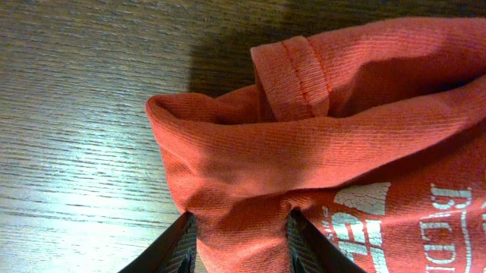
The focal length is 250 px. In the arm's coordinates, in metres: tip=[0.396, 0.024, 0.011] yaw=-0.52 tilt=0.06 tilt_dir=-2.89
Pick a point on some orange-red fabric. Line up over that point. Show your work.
Orange-red fabric: pixel (346, 140)
Where the gripper would land: (241, 224)
Gap right in the image ≈ 0.031 m
Gap up in the image ≈ 0.041 m
Image right, in the arm's axes = (cos(yaw), sin(yaw)) = (cos(-0.52), sin(-0.52)) = (0.868, -0.497)
Image up, in the arm's axes = (-sin(yaw), cos(yaw)) = (0.497, 0.868)
Move = gap right × image right + gap up × image up = 0.031 × (0.868, -0.497) + 0.041 × (0.497, 0.868) = (0.047, 0.020) m
Goal = tip + move = (0.396, 0.024) + (0.047, 0.020) = (0.443, 0.044) m
Length of the move = √(0.047² + 0.020²) = 0.051 m
Lined up before moving (within 0.02 m)? 0.051 ≥ 0.02, so no
